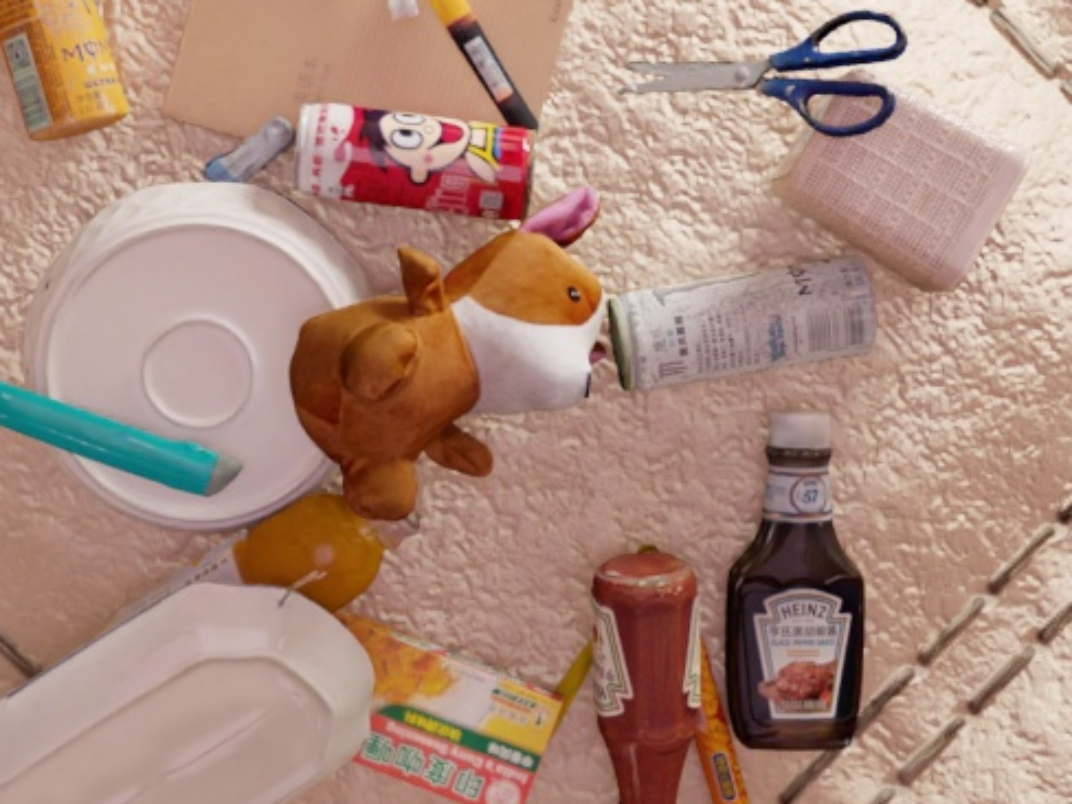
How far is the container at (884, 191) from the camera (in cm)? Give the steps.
Edge pixels: (811, 131), (990, 234)
Real span: about 11.6 cm
Apparent span = sqrt((990 - 811)^2 + (234 - 131)^2) = 207 px
Focal length: about 2020 px
Distance from the camera = focal length * real span / apparent span = 2020 * 11.6 / 207 = 113.2 cm
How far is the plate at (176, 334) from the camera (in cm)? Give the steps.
Edge pixels: (39, 292), (373, 292)
Real span: about 18.7 cm
Apparent span = 373 - 39 = 334 px
Distance from the camera = focal length * real span / apparent span = 2020 * 18.7 / 334 = 113.1 cm
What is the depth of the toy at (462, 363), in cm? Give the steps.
Edge pixels: (291, 400), (595, 216)
Real span: about 19.2 cm
Apparent span = sqrt((595 - 291)^2 + (400 - 216)^2) = 355 px
Distance from the camera = focal length * real span / apparent span = 2020 * 19.2 / 355 = 109.3 cm
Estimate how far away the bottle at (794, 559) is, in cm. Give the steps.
Edge pixels: (796, 412), (794, 750)
Real span: about 19.6 cm
Apparent span = sqrt((796 - 794)^2 + (750 - 412)^2) = 338 px
Distance from the camera = focal length * real span / apparent span = 2020 * 19.6 / 338 = 117.1 cm
